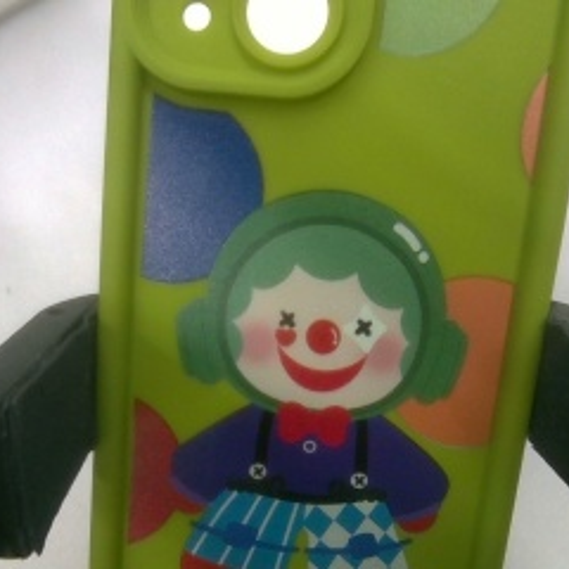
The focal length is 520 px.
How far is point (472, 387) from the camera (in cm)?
8.1
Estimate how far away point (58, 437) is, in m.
0.070
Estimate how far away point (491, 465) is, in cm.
8.3
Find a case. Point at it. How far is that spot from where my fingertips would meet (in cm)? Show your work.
Where the fingertips would meet: pixel (303, 314), depth ≈ 11.2 cm
Case: pixel (330, 178), depth ≈ 7.6 cm
Ahead = object depth - fingertip depth = 7.6 - 11.2 = -3.6 cm
Right of the fingertips ≈ 0.1 cm
Down from the fingertips ≈ -2.2 cm
Straight-line distance = √(ahead² + right² + down²) = √((-3.6)² + 0.1² + (-2.2)²) = 4.2 cm
